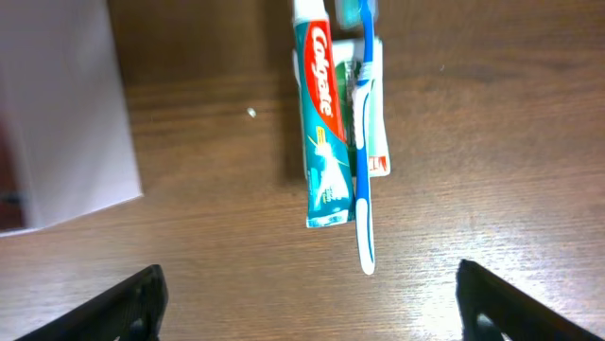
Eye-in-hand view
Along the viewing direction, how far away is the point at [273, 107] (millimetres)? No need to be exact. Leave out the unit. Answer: 227
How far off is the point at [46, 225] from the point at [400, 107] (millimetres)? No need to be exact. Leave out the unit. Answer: 224
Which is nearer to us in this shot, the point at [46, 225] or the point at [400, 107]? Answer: point at [46, 225]
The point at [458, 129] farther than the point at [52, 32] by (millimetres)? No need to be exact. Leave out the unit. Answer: 48
